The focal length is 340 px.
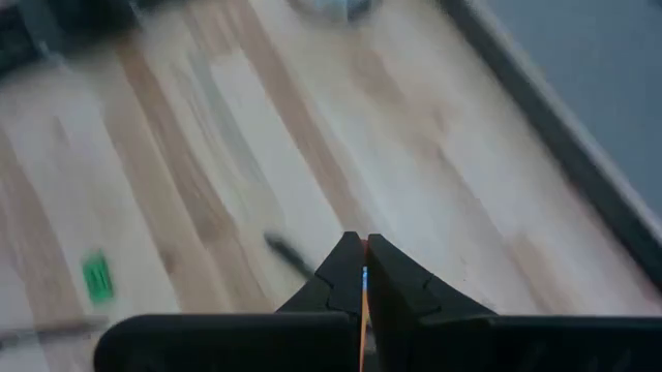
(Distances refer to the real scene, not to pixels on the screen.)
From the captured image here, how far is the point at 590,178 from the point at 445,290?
1.163 feet

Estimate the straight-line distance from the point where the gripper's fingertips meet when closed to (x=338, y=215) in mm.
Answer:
235

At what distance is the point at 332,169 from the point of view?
0.36 metres

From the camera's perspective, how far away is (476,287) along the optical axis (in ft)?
1.05

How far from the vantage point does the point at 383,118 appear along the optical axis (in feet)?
1.21

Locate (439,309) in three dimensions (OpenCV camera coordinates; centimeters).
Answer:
(1.9, 2.2, 6.0)

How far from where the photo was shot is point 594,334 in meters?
0.04

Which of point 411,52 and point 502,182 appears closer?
point 502,182

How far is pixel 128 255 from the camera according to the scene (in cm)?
34.3

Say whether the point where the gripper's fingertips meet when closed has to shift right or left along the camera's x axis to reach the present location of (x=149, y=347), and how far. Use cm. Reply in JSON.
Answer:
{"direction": "left", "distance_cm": 3.1}

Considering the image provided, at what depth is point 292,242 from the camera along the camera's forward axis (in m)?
0.34

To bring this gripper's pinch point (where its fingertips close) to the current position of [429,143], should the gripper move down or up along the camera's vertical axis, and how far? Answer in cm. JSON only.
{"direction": "up", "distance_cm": 6.7}

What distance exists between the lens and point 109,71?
15.65 inches

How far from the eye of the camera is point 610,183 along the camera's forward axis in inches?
12.75

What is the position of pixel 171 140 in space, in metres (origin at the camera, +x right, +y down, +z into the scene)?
(-0.179, -0.054, 0.373)

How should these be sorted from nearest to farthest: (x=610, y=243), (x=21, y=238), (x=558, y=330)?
(x=558, y=330) → (x=610, y=243) → (x=21, y=238)

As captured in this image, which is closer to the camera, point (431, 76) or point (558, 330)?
point (558, 330)

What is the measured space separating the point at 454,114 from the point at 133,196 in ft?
1.17

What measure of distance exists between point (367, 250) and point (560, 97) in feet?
1.23

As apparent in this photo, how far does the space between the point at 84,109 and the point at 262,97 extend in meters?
0.21

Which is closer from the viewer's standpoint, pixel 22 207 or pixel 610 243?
pixel 610 243

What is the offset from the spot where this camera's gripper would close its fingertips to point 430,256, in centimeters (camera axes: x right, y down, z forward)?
(8.6, 4.9, 22.0)

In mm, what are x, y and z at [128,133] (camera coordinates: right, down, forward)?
(-229, -61, 376)

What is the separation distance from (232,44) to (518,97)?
330 mm

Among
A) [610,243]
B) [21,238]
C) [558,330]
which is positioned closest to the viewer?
[558,330]

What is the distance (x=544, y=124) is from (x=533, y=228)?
111 millimetres

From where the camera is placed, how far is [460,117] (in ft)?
1.19
